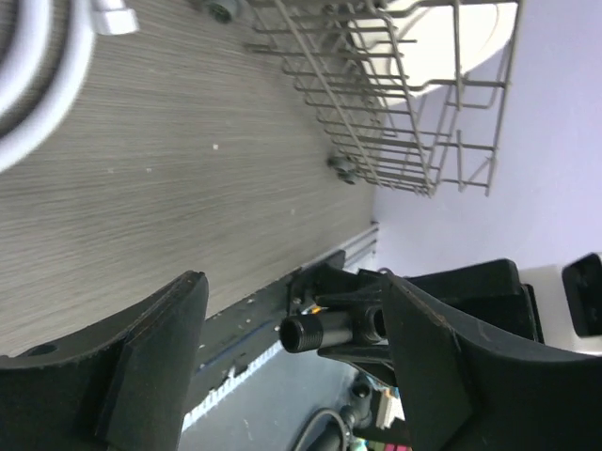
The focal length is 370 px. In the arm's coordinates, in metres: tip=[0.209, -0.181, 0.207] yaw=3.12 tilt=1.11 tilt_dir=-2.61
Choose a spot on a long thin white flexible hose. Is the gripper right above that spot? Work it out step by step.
Long thin white flexible hose: pixel (23, 58)
Spot straight below the gripper: (39, 199)
Gap right in the image ≈ 0.004 m
Gap up in the image ≈ 0.084 m
Image right, in the arm's axes = (cos(yaw), sin(yaw)) = (cos(3.12), sin(3.12)) = (-1.000, 0.022)
Image up, in the arm's axes = (-sin(yaw), cos(yaw)) = (-0.022, -1.000)
Move = gap right * image right + gap up * image up = 0.004 * (-1.000, 0.022) + 0.084 * (-0.022, -1.000) = (-0.006, -0.084) m
New position = tip + move = (0.209, -0.181) + (-0.006, -0.084) = (0.203, -0.265) m
Length of the move = sqrt((-0.006)^2 + (-0.084)^2) = 0.084 m
Lined up (within 0.02 m)? 0.084 >= 0.02, so no
